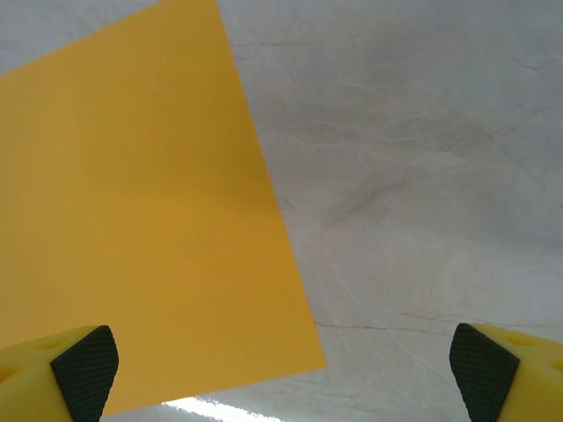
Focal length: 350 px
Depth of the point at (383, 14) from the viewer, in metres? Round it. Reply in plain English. The camera sees the point at (383, 14) at a depth of 0.15 m.
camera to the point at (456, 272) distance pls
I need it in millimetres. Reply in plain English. The point at (456, 272) lies at roughly 145 mm from the camera.
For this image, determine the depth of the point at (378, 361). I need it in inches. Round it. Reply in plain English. Seen from the camera, the point at (378, 361) lies at a depth of 6 in.
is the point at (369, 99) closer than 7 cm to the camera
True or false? False.
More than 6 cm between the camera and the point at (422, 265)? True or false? True.
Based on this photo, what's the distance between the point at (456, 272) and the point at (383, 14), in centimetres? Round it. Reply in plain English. The point at (456, 272) and the point at (383, 14) are 12 cm apart.
